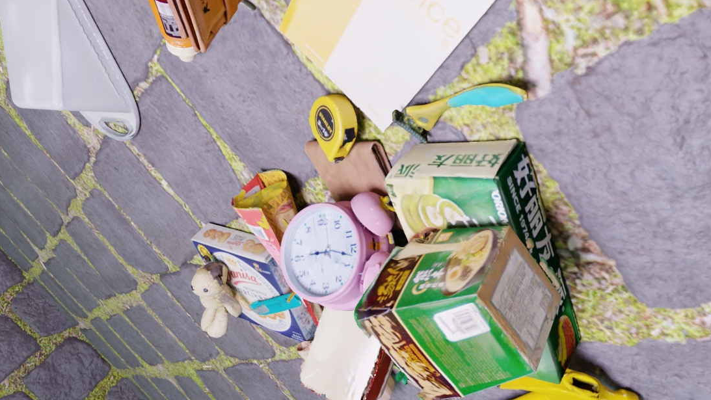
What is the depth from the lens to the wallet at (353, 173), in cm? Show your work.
Edge pixels: (313, 165), (391, 165)
True span parallel to the image plane ≈ 8.4 cm
Span in pixels = 391 - 313 = 78 px
Focal length ≈ 600 px
Distance = focal length × true span / span in pixels = 600 × 8.4 / 78 = 64.6 cm
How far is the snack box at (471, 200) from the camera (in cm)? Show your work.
Edge pixels: (467, 141), (534, 377)
True span parallel to the image plane ≈ 23.0 cm
Span in pixels = √((534 - 467)² + (377 - 141)²) = 245 px
Distance = focal length × true span / span in pixels = 600 × 23.0 / 245 = 56.3 cm
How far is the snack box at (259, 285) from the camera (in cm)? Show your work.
Edge pixels: (205, 224), (300, 341)
True span parallel to the image plane ≈ 23.6 cm
Span in pixels = √((300 - 205)² + (341 - 224)²) = 151 px
Distance = focal length × true span / span in pixels = 600 × 23.6 / 151 = 93.8 cm
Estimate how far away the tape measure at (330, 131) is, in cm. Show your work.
Edge pixels: (334, 93), (334, 162)
True span parallel to the image plane ≈ 6.8 cm
Span in pixels = 162 - 93 = 69 px
Distance = focal length × true span / span in pixels = 600 × 6.8 / 69 = 59.1 cm
